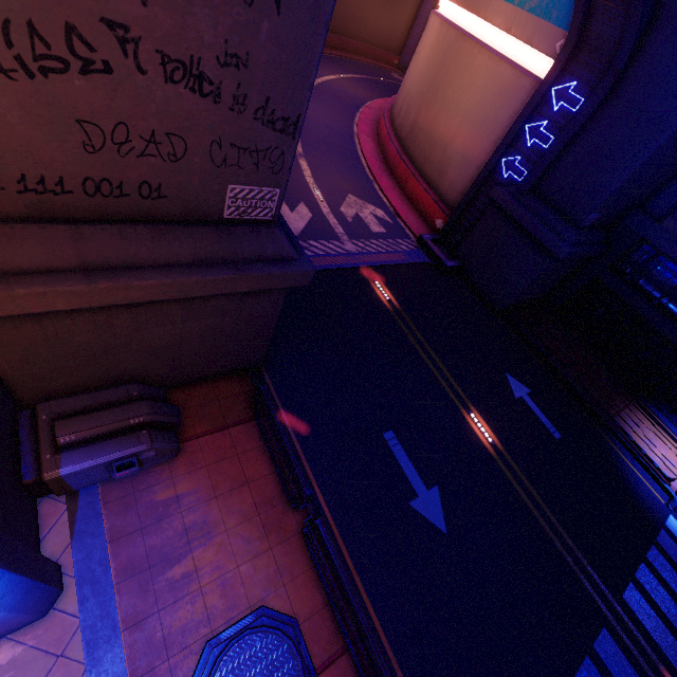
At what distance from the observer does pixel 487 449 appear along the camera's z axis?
11039 millimetres

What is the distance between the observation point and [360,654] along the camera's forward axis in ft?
20.4

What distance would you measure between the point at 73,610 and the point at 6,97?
7262mm

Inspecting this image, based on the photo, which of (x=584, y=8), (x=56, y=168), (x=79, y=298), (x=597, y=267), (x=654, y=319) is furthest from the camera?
(x=597, y=267)

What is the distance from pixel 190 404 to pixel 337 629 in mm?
5680

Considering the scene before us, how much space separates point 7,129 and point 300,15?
3549 millimetres

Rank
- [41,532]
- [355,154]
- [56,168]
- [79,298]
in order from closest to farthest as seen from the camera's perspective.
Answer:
[56,168]
[79,298]
[41,532]
[355,154]

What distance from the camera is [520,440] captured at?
11828 mm

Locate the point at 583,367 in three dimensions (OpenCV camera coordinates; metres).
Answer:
(11.57, 1.38, 16.00)

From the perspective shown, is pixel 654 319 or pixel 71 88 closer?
pixel 71 88

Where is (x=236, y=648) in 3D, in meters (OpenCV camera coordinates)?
(-1.76, 5.36, 5.85)

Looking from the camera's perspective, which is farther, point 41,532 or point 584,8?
point 584,8

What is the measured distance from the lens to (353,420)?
9.89 meters

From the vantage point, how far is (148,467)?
7.14 meters

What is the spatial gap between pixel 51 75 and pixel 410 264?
14561 mm

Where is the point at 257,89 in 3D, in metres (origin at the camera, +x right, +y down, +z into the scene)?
(-1.07, -3.30, 4.48)

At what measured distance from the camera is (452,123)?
18.4 metres

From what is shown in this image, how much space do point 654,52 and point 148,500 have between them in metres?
18.8

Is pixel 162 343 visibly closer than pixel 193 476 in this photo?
Yes

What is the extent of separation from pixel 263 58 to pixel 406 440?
30.5ft

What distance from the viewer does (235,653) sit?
5812 millimetres

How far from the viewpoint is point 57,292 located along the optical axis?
4.64 m

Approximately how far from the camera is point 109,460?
594cm
